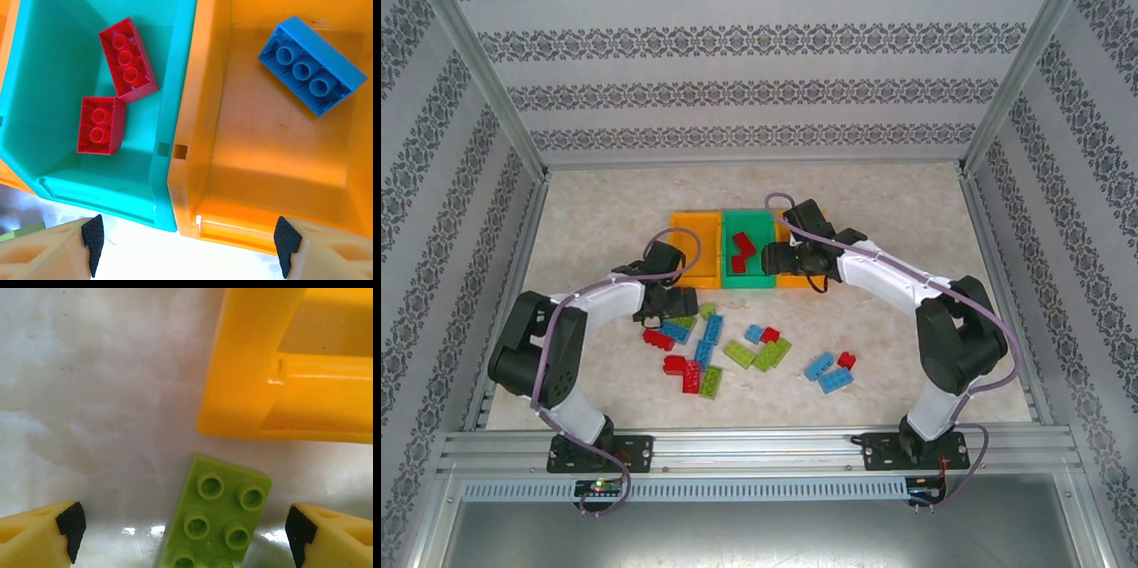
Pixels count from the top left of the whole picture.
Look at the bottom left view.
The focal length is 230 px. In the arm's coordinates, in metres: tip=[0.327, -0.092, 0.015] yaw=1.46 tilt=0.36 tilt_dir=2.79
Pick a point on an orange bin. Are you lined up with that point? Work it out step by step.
Orange bin: pixel (245, 376)
Spot straight below the gripper: (184, 513)
Error right in the picture ≈ 0.008 m
Error up in the picture ≈ 0.050 m
Picture right, in the arm's axes = (cos(yaw), sin(yaw)) = (cos(1.46), sin(1.46)) = (0.111, 0.994)
Picture up, in the arm's axes = (-sin(yaw), cos(yaw)) = (-0.994, 0.111)
Move = error right × picture right + error up × picture up = 0.008 × (0.111, 0.994) + 0.050 × (-0.994, 0.111) = (-0.049, 0.014) m
New position = tip + move = (0.327, -0.092) + (-0.049, 0.014) = (0.278, -0.078) m
Length of the move = √((-0.049)² + 0.014²) = 0.051 m
Lined up (within 0.02 m)? 0.051 ≥ 0.02, so no
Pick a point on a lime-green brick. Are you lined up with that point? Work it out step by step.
Lime-green brick: pixel (224, 504)
Spot straight below the gripper: (184, 513)
Error right in the picture ≈ 0.014 m
Error up in the picture ≈ 0.008 m
Picture right, in the arm's axes = (cos(yaw), sin(yaw)) = (cos(1.46), sin(1.46)) = (0.111, 0.994)
Picture up, in the arm's axes = (-sin(yaw), cos(yaw)) = (-0.994, 0.111)
Move = error right × picture right + error up × picture up = 0.014 × (0.111, 0.994) + 0.008 × (-0.994, 0.111) = (-0.006, 0.015) m
New position = tip + move = (0.327, -0.092) + (-0.006, 0.015) = (0.321, -0.077) m
Length of the move = √((-0.006)² + 0.015²) = 0.016 m
Lined up (within 0.02 m)? 0.016 < 0.02, so yes
